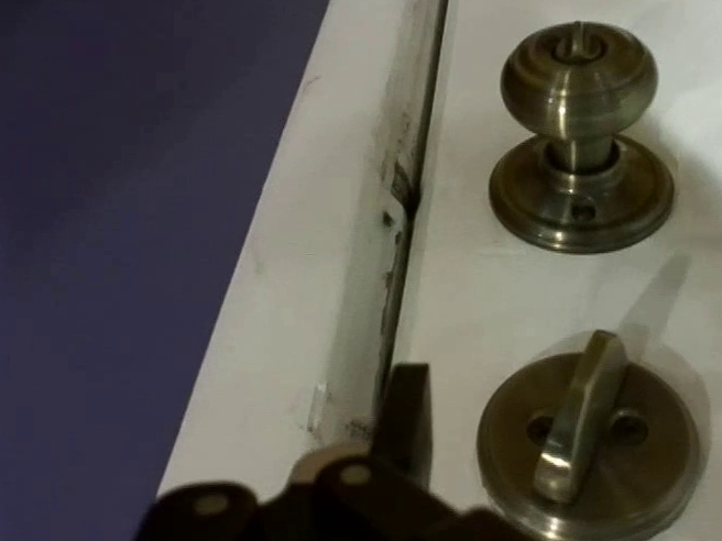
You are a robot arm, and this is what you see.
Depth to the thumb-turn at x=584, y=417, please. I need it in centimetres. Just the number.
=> 19.8
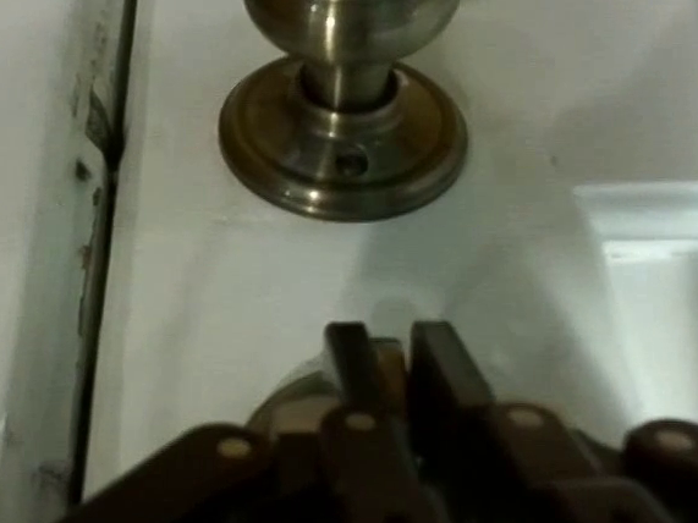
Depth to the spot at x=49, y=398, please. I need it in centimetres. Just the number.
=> 18.4
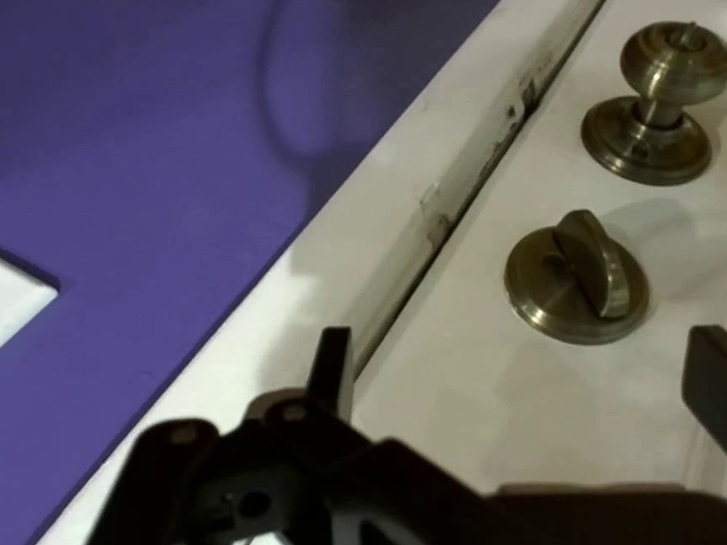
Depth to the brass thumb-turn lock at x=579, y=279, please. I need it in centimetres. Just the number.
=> 25.7
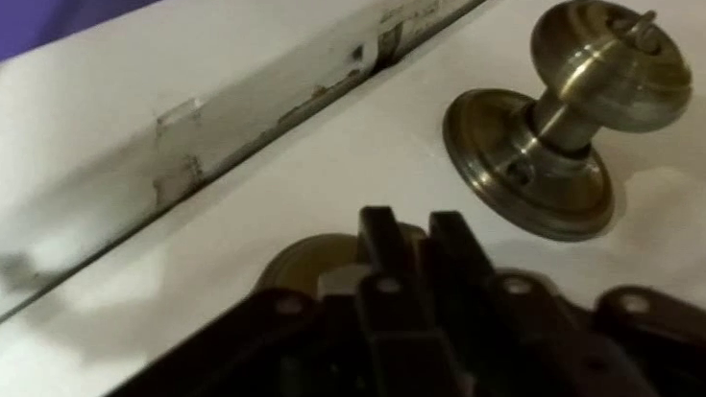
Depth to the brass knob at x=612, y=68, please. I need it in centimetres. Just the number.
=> 21.6
